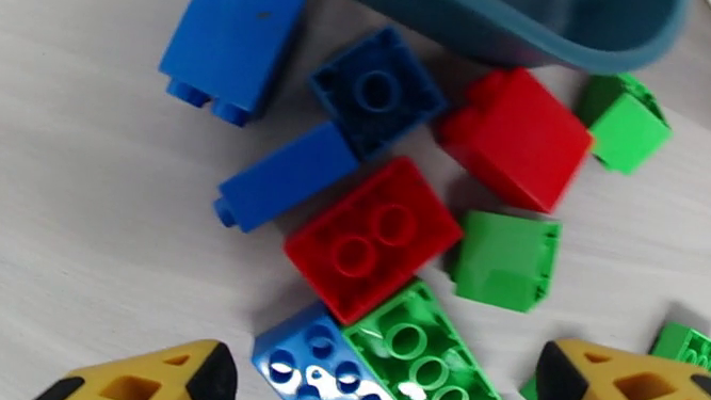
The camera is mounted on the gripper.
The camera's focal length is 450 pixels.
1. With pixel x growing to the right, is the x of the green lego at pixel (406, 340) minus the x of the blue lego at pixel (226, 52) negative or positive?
positive
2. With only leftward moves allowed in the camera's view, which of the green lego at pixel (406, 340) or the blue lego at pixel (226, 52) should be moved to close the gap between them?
the green lego
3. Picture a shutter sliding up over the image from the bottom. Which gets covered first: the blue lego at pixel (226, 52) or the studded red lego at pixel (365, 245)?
the studded red lego
